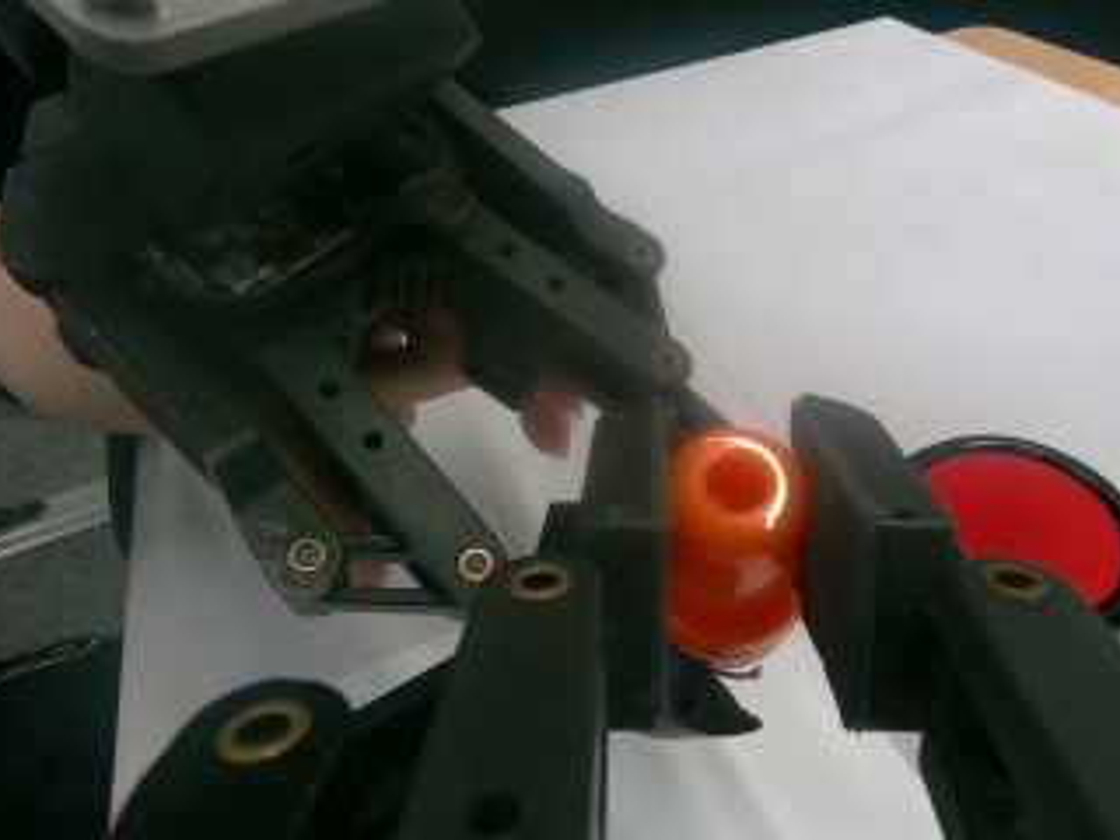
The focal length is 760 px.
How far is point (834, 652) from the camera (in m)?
0.08
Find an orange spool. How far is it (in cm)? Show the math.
Pixel: (740, 491)
Edge pixels: (731, 667), (743, 429)
Span in pixels = sqrt((743 - 731)^2 + (667 - 429)^2) = 238 px
Physical span ≈ 3.1 cm
Distance from the camera = focal length * physical span / span in pixels = 760 * 3.1 / 238 = 9.9 cm
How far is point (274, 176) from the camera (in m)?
0.10
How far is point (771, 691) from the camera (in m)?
0.19
